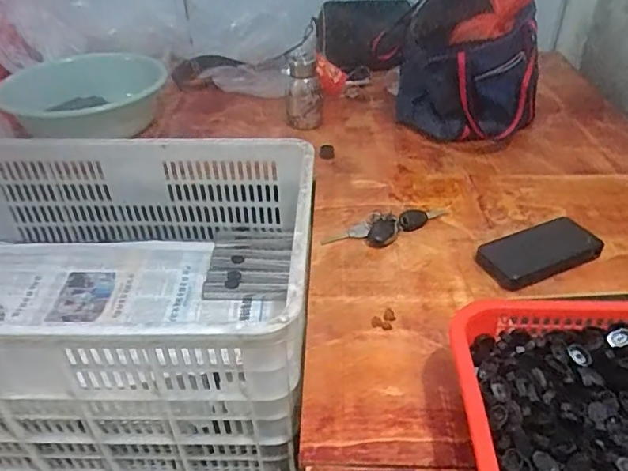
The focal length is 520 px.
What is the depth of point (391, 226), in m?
0.741
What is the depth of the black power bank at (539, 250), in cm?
68.7
